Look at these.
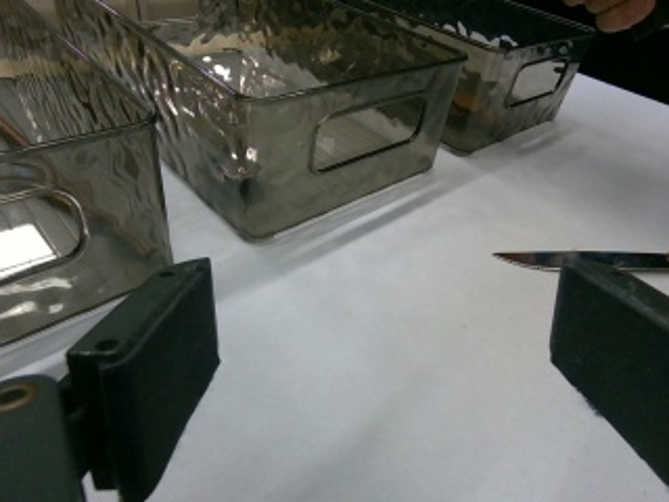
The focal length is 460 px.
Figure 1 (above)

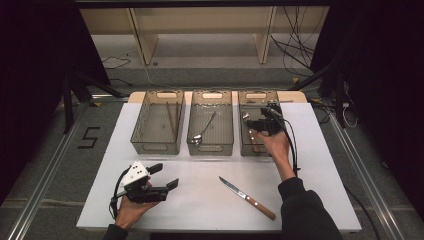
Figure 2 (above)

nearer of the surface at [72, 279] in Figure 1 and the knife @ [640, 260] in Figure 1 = The surface at [72, 279] in Figure 1.
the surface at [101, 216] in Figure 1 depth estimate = 167 millimetres.
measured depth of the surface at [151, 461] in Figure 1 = 70 millimetres.
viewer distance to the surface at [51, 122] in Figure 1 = 296 millimetres.
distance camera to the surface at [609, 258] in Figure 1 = 253 millimetres.
